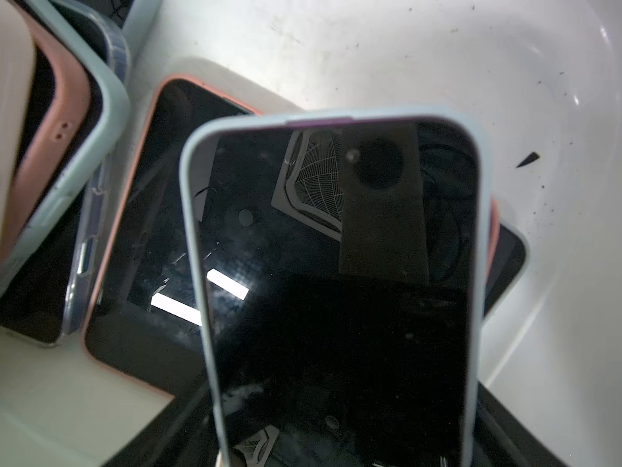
lens-to-spot at (x=53, y=365) distance: 143 millimetres
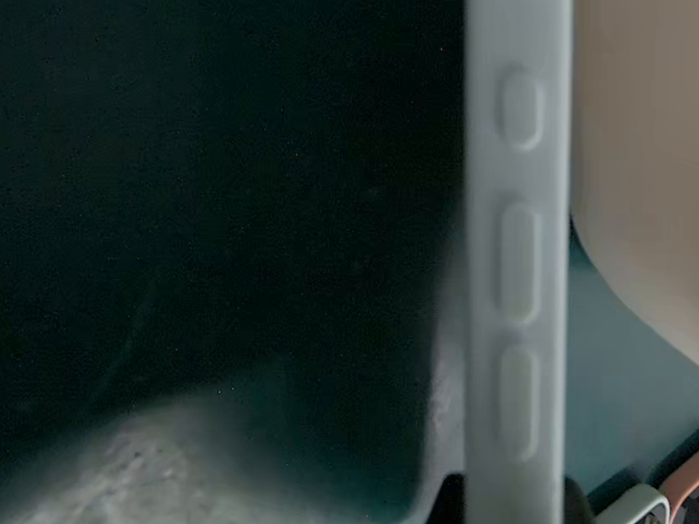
lens-to-spot at (x=30, y=44) distance: 88 millimetres
